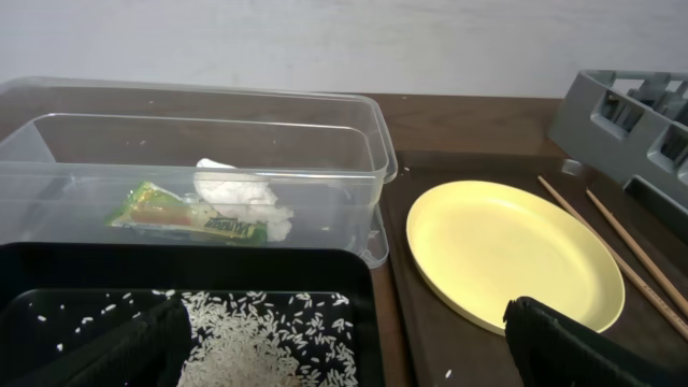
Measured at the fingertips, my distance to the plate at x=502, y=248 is 27.7 cm.
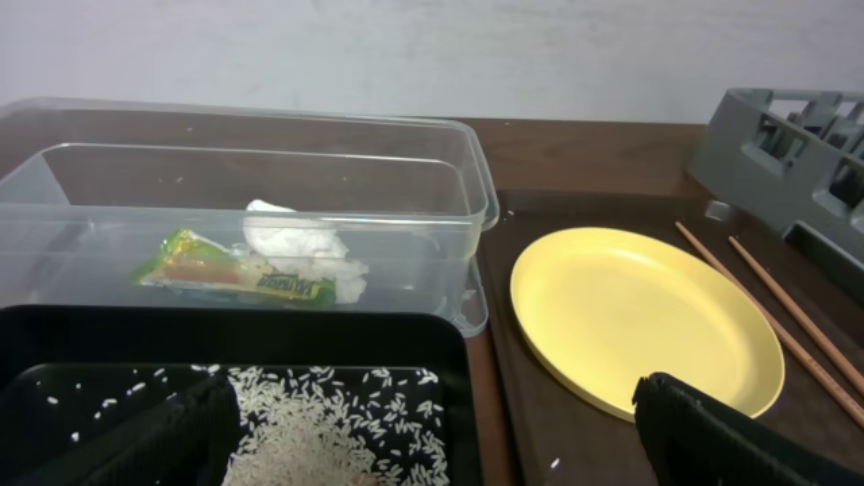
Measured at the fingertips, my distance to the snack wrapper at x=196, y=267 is 20.6 cm.
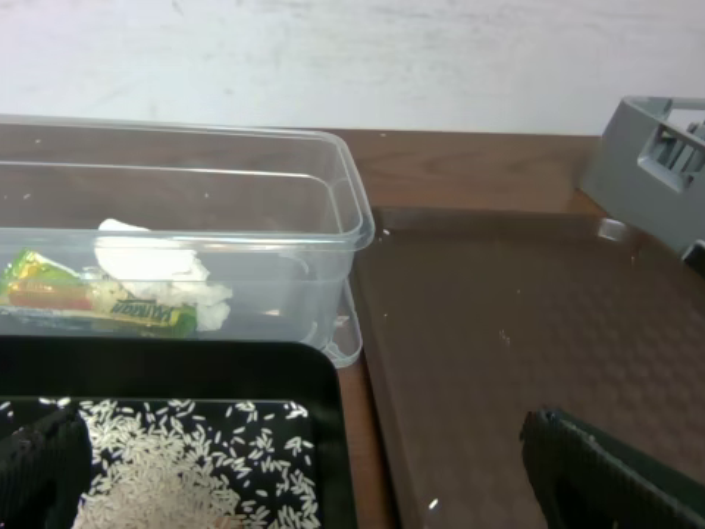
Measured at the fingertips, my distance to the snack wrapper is 20.5 cm.
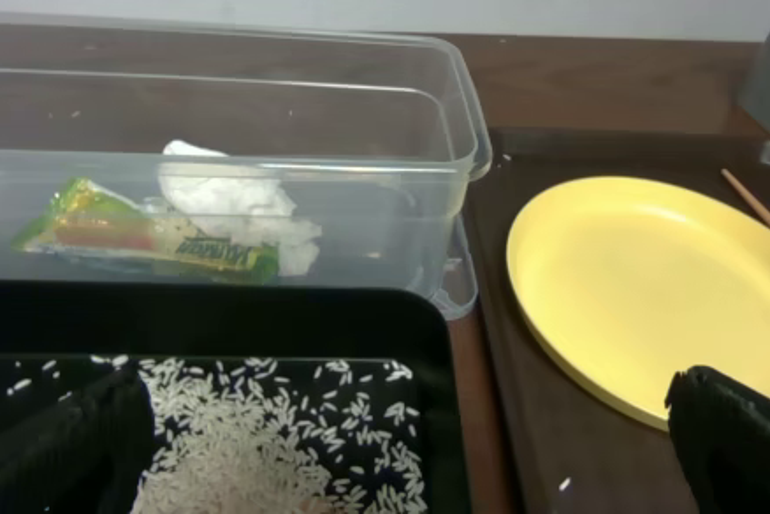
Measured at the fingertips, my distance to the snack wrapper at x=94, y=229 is 20.7 cm.
